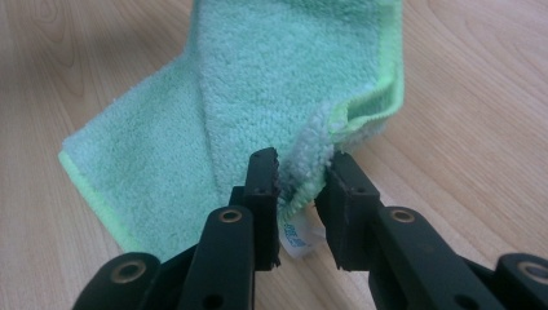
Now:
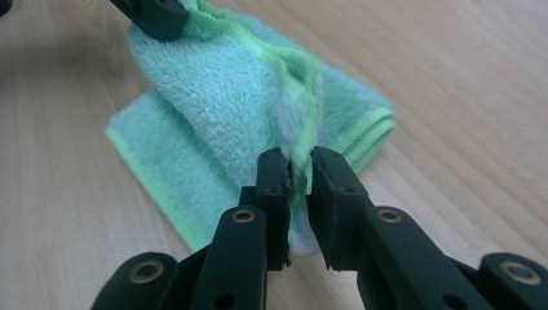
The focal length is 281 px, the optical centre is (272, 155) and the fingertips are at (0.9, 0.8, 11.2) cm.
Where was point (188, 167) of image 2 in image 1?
[143, 190]
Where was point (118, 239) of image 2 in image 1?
[70, 271]
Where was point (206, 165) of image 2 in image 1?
[162, 188]
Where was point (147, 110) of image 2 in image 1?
[102, 131]
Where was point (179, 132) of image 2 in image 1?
[135, 153]
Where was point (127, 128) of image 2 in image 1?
[79, 152]
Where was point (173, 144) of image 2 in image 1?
[128, 166]
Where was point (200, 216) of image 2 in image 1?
[154, 242]
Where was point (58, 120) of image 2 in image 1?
[14, 144]
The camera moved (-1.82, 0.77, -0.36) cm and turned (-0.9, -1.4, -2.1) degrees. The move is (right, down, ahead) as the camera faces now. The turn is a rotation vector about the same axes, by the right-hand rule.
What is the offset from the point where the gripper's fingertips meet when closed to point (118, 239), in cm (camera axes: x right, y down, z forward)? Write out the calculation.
In image 1: (70, 271)
Lens distortion: small
Corrected for the turn = (70, 271) rotated by (0.9, 1.4, 2.1) degrees = (78, 257)
Shift in x = 78 - 118 = -40 px
Pixels from centre = 78 - 272 = -194 px
Depth = (focal length · move right - pixels from centre · move ahead) / shift = (281 · (-1.82) - (-194) · (-0.36)) / (-40) = (-511.42 - 69.84) / (-40) = -581.26 / (-40) = 14.5 cm
Right of the camera = (x - centre x) · depth / focal length = (118 - 272) · 14.5 / 281 = -7.9 cm
Down from the camera = (y - centre y) · depth / focal length = (239 - 155) · 14.5 / 281 = 4.3 cm
Offset = (right, down, depth) - fingertips = (-7.9, 4.3, 14.5) - (0.9, 0.8, 11.2) = (-8.8, 3.5, 3.3) cm
Would closing now pinch that exact spot? no
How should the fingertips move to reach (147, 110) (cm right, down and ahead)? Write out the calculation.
In image 1: (102, 131)
Lens distortion: small
Corrected for the turn = (102, 131) rotated by (0.9, 1.4, 2.1) degrees = (112, 121)
Shift in x = 112 - 147 = -35 px
Pixels from centre = 112 - 272 = -160 px
Depth = (focal length · move right - pixels from centre · move ahead) / shift = (281 · (-1.82) - (-160) · (-0.36)) / (-35) = (-511.42 - 57.6) / (-35) = -569.02 / (-35) = 16.3 cm
Right of the camera = (x - centre x) · depth / focal length = (147 - 272) · 16.3 / 281 = -7.3 cm
Down from the camera = (y - centre y) · depth / focal length = (110 - 155) · 16.3 / 281 = -2.6 cm
Offset = (right, down, depth) - fingertips = (-7.3, -2.6, 16.3) - (0.9, 0.8, 11.2) = (-8.2, -3.4, 5.1) cm
Would closing now pinch that exact spot? no
